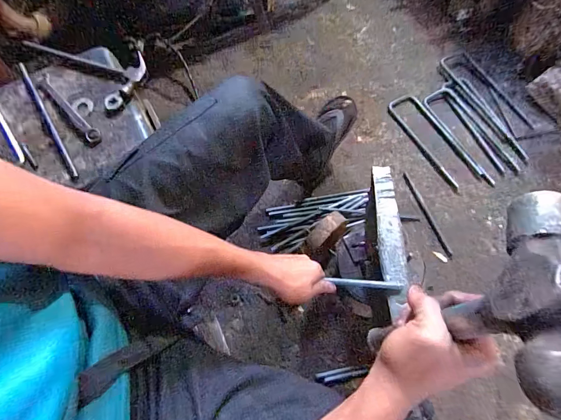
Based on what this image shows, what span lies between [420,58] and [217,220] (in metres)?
1.097

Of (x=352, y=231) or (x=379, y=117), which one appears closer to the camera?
(x=352, y=231)

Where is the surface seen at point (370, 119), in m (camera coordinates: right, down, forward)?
(0.309, -0.312, 1.120)

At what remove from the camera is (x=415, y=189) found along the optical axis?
999 millimetres

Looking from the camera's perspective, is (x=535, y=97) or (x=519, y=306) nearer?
(x=519, y=306)

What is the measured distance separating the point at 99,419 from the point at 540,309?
1.261 feet

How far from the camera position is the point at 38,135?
2.171 ft

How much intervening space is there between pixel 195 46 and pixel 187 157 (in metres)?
0.940

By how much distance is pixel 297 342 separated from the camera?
0.861 m

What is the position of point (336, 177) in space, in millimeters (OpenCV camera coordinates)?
(181, -103, 1043)

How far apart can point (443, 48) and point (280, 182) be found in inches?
32.69

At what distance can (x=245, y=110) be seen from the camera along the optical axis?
0.489m

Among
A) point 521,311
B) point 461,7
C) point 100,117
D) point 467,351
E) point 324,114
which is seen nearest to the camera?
point 521,311

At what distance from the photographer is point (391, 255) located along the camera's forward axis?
0.573 m

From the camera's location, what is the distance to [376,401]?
0.886ft

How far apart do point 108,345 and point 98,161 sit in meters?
0.398

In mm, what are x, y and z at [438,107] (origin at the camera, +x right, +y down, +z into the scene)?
(542, -352, 1117)

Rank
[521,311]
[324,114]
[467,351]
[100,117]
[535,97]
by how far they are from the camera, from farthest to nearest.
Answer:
1. [535,97]
2. [324,114]
3. [100,117]
4. [467,351]
5. [521,311]

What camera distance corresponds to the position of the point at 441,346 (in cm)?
25.2

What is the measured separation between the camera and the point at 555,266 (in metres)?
0.183

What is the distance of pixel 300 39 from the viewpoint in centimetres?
124.9

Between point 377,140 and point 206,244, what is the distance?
2.800 feet
